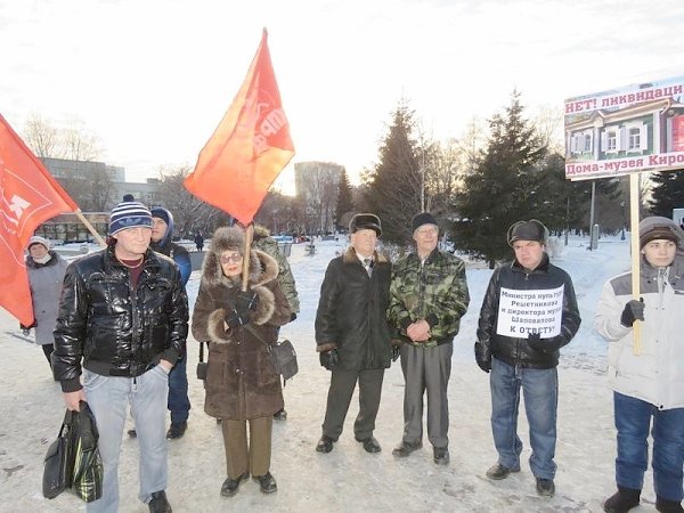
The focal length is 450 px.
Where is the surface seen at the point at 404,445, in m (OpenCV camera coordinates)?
(0.56, 1.69, 4.06)

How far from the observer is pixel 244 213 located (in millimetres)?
3453

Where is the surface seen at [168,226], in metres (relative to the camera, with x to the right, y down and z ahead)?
(-1.67, -0.29, 4.37)

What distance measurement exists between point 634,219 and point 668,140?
1.91 feet

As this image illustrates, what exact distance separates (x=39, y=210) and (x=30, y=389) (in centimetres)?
340

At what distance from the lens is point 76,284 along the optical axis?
9.21 feet

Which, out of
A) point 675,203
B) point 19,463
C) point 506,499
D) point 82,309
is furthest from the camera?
point 675,203

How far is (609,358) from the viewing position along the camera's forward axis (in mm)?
3354

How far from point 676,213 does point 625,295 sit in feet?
41.8

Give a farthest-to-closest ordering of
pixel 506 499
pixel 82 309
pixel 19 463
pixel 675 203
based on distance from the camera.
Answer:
pixel 675 203 > pixel 19 463 > pixel 506 499 > pixel 82 309

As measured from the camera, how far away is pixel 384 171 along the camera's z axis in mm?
22016

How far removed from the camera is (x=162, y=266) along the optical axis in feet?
10.3

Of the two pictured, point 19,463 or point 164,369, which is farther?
point 19,463

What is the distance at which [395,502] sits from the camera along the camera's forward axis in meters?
3.36

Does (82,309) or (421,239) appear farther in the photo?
(421,239)

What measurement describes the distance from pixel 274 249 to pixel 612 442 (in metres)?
3.77

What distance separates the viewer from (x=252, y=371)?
11.2ft

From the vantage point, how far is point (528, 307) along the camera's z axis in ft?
11.3

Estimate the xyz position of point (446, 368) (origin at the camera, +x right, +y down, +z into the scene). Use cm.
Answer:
(91, 98, 397)

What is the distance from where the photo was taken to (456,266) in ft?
12.9

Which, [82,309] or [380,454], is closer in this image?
[82,309]

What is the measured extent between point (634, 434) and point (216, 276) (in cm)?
318

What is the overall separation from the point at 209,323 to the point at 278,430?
184cm
